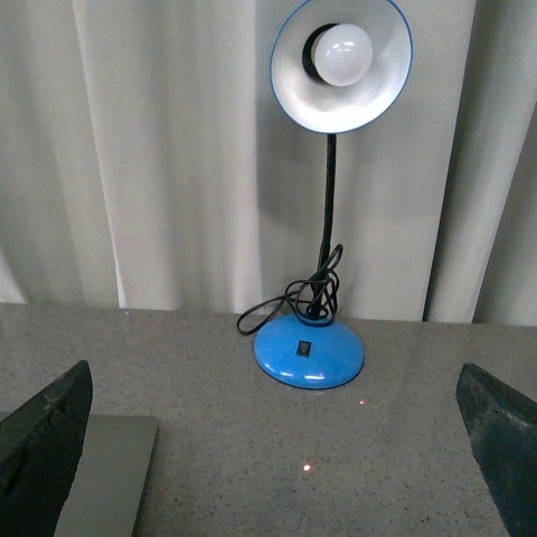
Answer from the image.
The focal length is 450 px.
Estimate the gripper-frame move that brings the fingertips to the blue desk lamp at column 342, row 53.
right: 81mm, up: 45mm and forward: 319mm
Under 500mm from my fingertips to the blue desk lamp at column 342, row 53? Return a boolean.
true
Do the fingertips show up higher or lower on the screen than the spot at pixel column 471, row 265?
lower
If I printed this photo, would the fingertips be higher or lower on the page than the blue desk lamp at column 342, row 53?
lower
